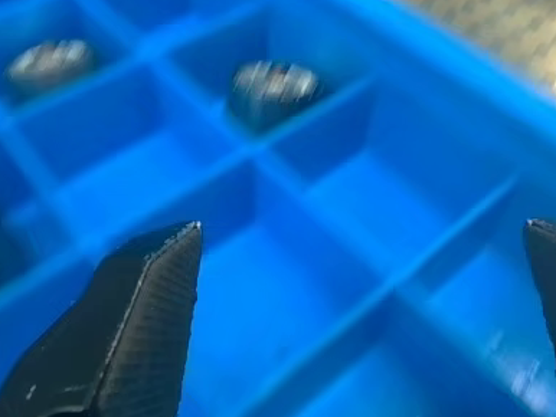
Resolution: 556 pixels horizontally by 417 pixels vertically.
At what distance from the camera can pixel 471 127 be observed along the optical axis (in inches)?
6.18

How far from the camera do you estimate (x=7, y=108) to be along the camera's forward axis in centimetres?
21.1

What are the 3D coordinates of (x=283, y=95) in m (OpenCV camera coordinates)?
(0.002, -0.037, 0.186)

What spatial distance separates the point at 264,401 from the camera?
0.410 ft

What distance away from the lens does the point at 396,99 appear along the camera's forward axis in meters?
0.18

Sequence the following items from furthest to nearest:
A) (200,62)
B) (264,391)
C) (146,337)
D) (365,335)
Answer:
(200,62) → (365,335) → (264,391) → (146,337)

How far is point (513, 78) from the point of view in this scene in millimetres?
152

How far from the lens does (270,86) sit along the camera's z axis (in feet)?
0.62

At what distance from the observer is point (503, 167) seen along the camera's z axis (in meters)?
0.15

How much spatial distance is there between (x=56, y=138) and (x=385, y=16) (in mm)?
112

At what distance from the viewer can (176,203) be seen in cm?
15.7

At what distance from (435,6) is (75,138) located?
0.629 feet

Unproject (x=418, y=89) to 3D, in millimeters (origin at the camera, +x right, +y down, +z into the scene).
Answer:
(42, -36, 167)

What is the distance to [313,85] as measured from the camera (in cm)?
19.3

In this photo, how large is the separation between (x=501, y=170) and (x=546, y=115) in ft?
0.07

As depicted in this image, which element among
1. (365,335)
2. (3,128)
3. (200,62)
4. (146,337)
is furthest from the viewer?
(200,62)

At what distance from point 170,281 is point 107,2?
7.02 inches

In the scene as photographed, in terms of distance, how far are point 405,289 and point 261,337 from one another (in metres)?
0.05

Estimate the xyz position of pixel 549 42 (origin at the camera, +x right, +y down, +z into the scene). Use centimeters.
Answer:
(13.0, -8.0, 26.4)

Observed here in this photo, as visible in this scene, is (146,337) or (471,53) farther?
(471,53)

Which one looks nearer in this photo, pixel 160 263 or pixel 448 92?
pixel 160 263

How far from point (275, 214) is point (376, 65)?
57 millimetres

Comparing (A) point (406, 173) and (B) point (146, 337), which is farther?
(A) point (406, 173)
